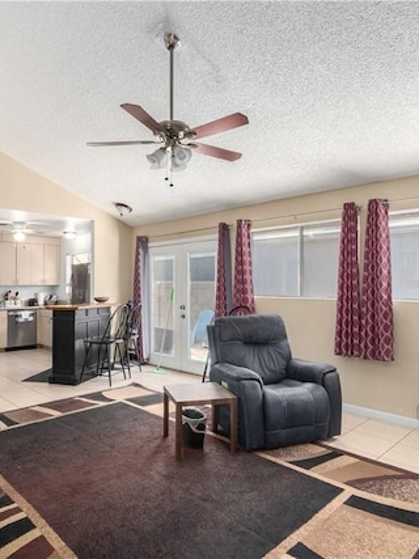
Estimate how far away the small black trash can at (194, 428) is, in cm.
325.6
